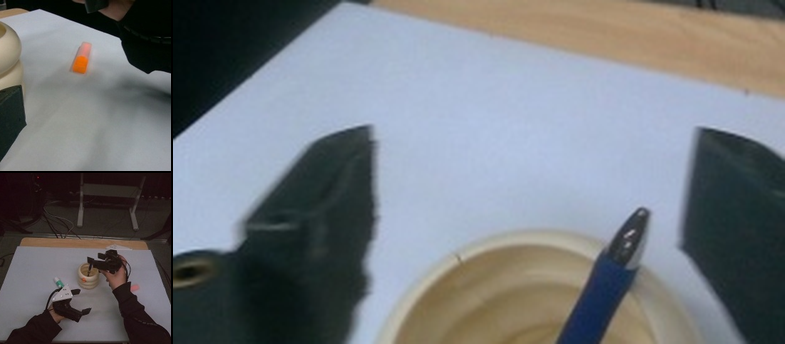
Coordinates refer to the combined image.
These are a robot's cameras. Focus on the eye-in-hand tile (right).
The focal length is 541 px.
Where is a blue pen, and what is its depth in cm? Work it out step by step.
Location: (590, 325)
Endpoints: (570, 316), (605, 334)
Apparent span = sqrt((605 - 570)**2 + (334 - 316)**2) = 39 px
True span ~ 1.1 cm
Distance = focal length * true span / apparent span = 541 * 1.1 / 39 = 15.3 cm
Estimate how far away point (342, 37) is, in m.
0.51
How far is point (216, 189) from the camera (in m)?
0.40
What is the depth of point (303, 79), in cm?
47.4
